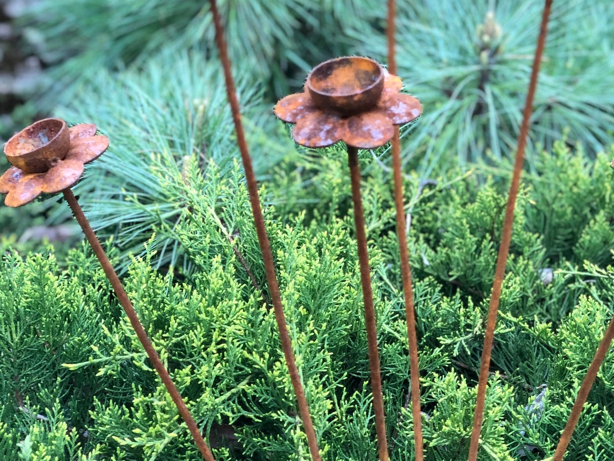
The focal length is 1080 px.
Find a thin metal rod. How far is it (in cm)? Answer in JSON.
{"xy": [398, 198], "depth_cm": 86.5}
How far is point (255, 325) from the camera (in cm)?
99.8
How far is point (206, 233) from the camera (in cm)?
107.5
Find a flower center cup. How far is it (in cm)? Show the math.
Pixel: (347, 85)
Opposite edges: (308, 89), (385, 80)
Size in the image = √((385 − 308)² + (89 − 80)²) = 78 px
True size ≈ 5.6 cm
Depth = focal length × true size / size in the image = 1080 × 5.6 / 78 = 77.5 cm
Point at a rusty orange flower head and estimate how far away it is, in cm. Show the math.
Pixel: (348, 105)
Opposite edges: (273, 111), (416, 99)
Size in the image = √((416 − 273)² + (111 − 99)²) = 144 px
True size ≈ 10.3 cm
Depth = focal length × true size / size in the image = 1080 × 10.3 / 144 = 77.2 cm
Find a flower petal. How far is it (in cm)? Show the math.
Pixel: (368, 129)
Opposite edges: (343, 134), (393, 126)
Size in the image = √((393 − 343)² + (134 − 126)²) = 51 px
True size ≈ 3.6 cm
Depth = focal length × true size / size in the image = 1080 × 3.6 / 51 = 76.2 cm
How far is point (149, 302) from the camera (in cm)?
100.5
